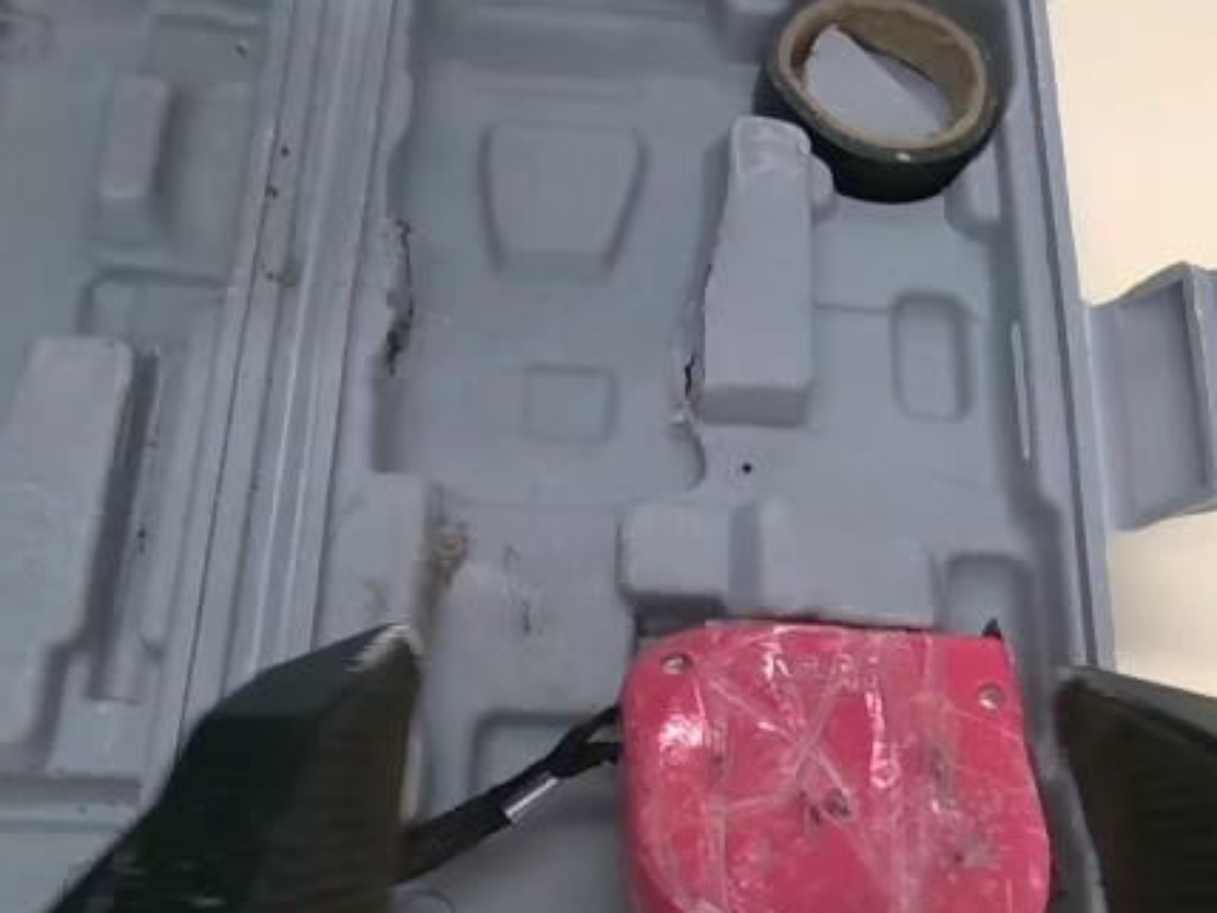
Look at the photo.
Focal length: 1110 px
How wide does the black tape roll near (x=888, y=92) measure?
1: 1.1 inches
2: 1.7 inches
2
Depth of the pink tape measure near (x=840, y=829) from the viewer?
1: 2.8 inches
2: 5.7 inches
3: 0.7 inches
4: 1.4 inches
2
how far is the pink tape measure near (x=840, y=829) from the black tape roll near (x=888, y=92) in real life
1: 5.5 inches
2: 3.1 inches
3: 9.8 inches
1
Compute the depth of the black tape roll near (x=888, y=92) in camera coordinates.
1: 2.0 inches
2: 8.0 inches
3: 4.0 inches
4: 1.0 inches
2
